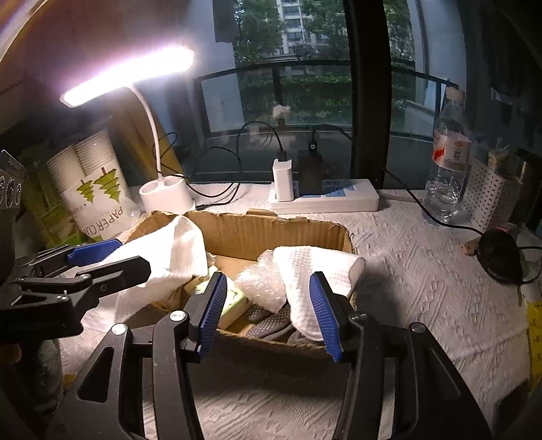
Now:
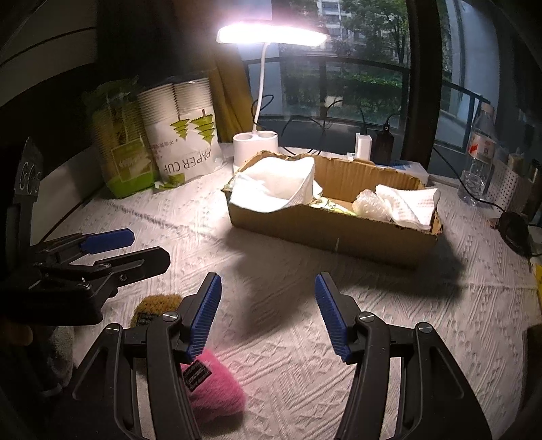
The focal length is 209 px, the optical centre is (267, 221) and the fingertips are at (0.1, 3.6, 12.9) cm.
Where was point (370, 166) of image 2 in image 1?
[269, 218]
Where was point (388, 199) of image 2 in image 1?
[286, 272]
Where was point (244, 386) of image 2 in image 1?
out of view
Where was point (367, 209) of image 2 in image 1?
[249, 293]
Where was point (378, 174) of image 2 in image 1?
[283, 227]
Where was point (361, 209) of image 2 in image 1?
[244, 292]
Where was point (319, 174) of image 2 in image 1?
[210, 235]
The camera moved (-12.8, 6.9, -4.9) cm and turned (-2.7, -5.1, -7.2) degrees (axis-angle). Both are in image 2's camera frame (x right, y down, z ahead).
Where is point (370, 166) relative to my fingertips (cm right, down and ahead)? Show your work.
Same point in image 1: (269, 218)
Lens distortion: too large to triangulate
Depth by eye ≈ 27.6 cm
Right of the camera ≈ 15.1 cm
Down from the camera ≈ -8.1 cm
From the fingertips = (right, down, depth) − fingertips = (15.1, -8.1, 27.6) − (0.1, 3.6, 12.9) = (15.0, -11.7, 14.7) cm
If I closed now, would that point be between the fingertips? no
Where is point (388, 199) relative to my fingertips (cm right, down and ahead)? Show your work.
Same point in image 1: (286, 272)
Lens distortion: too large to triangulate
Depth by eye ≈ 23.7 cm
Right of the camera ≈ 15.5 cm
Down from the camera ≈ -2.8 cm
From the fingertips = (right, down, depth) − fingertips = (15.5, -2.8, 23.7) − (0.1, 3.6, 12.9) = (15.4, -6.4, 10.8) cm
If I closed now, would that point be between the fingertips? no
